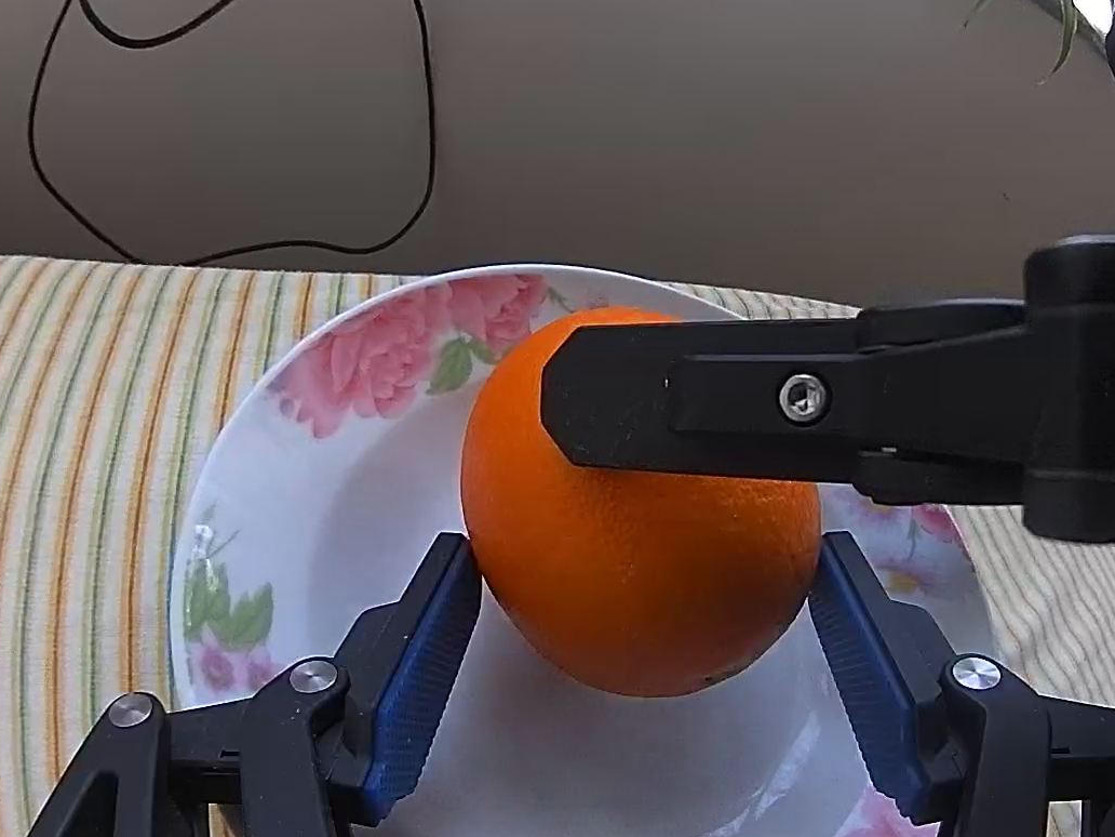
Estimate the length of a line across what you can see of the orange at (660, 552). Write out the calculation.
Physical size ~ 6.6 cm
Opposite edges: (500, 362), (752, 661)
Size in pixels = sqrt((752 - 500)**2 + (661 - 362)**2) = 391 px
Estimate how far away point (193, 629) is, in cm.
8.4
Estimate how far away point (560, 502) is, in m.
0.096
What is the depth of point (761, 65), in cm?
38.4
